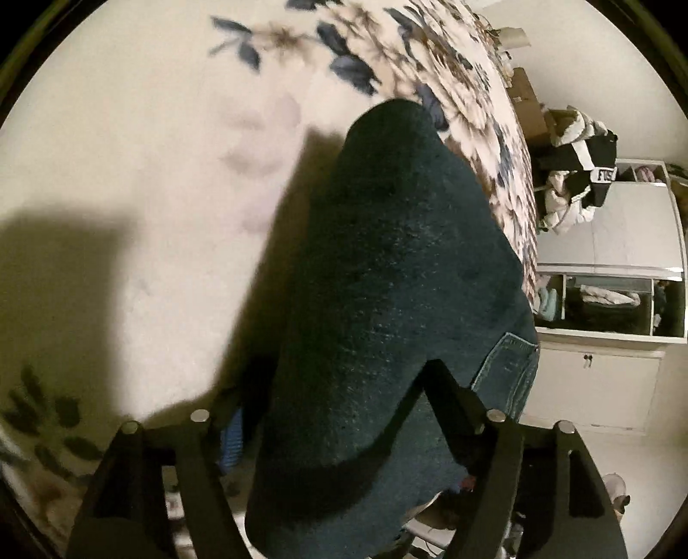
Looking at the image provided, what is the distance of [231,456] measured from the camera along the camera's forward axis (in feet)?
0.202

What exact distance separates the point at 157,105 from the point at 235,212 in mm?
48

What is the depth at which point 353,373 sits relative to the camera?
6.8 cm

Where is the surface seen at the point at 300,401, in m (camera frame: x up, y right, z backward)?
(-0.030, -0.013, -0.068)

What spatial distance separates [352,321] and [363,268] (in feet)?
0.048

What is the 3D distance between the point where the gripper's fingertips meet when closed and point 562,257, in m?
2.914

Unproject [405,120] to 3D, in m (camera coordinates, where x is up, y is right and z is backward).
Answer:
(0.055, 0.019, -0.071)

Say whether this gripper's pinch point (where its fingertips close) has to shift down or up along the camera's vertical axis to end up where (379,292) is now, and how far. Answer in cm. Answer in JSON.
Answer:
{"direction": "up", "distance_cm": 3.5}

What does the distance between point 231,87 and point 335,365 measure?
10.1 cm

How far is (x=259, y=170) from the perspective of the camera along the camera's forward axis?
0.258 feet

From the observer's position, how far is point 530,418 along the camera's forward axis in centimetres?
229.3

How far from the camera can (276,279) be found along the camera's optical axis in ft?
0.288

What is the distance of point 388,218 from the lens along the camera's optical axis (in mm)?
71

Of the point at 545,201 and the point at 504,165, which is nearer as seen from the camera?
the point at 504,165

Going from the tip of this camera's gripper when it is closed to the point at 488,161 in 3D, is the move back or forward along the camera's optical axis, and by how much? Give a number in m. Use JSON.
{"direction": "forward", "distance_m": 0.097}

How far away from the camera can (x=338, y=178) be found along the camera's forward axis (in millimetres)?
77

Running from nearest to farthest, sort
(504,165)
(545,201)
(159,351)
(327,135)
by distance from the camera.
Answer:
(159,351) < (327,135) < (504,165) < (545,201)

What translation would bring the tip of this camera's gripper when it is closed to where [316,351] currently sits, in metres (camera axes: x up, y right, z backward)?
(0.019, -0.007, 0.062)

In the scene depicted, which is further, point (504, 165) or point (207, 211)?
point (504, 165)

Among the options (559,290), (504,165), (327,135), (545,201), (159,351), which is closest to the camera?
(159,351)

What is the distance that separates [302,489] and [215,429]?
32 mm

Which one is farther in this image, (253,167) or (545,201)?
(545,201)

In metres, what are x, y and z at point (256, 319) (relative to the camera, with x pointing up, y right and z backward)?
(-0.009, -0.030, -0.085)

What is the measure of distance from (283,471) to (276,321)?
51 mm

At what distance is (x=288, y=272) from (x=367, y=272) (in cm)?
3.3

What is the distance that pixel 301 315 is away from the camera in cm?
7.3

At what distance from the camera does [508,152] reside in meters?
0.300
